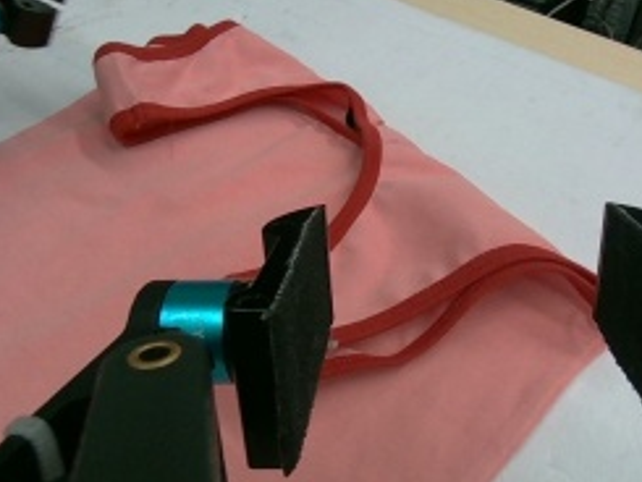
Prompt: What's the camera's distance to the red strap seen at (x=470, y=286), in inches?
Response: 8.9

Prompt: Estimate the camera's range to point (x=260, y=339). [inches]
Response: 3.0

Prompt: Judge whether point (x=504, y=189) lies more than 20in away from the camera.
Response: nope

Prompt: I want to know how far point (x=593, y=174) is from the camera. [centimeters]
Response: 29.6

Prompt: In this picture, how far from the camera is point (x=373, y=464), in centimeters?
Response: 20.2

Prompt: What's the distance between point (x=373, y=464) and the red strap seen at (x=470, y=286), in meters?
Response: 0.079

